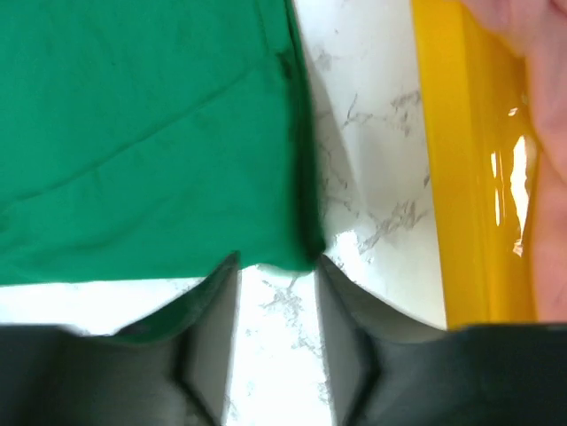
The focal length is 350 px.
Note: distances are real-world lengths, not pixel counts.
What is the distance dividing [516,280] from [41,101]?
335 mm

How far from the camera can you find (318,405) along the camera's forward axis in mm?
228

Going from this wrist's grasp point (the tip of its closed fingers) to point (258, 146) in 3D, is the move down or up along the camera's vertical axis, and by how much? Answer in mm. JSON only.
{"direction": "up", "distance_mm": 57}

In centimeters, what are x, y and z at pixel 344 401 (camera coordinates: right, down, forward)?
(1.5, 4.7, 8.5)

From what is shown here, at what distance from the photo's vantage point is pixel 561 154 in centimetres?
11.5

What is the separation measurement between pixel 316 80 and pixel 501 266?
0.375 feet

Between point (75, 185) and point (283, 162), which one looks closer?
point (283, 162)

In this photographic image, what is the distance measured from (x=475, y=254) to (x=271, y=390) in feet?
0.64

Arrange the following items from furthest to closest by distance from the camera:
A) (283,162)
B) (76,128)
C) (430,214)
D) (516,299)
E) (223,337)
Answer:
(76,128), (283,162), (430,214), (516,299), (223,337)

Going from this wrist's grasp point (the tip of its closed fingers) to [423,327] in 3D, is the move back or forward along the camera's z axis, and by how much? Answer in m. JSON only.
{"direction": "back", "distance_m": 0.076}

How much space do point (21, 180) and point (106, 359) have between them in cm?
35.4

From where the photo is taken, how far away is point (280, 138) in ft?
0.59

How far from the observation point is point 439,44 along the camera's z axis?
0.293 ft

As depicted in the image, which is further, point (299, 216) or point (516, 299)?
point (299, 216)

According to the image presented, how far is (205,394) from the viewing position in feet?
0.27

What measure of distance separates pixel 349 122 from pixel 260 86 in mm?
51

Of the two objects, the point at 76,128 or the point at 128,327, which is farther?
the point at 76,128

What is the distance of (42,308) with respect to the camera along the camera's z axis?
382 millimetres

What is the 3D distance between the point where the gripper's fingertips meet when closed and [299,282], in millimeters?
62

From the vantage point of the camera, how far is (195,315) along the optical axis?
8.3cm

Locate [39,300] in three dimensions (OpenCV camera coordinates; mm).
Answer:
(-270, 96, 381)

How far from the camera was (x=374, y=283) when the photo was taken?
183 mm

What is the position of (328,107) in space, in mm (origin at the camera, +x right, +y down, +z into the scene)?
(23, -51, 168)

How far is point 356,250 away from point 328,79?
87 mm

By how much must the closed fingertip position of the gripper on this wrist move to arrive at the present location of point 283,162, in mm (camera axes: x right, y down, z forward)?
(3, -48, 36)

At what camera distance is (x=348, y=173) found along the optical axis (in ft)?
0.57

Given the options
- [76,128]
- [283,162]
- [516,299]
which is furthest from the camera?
[76,128]
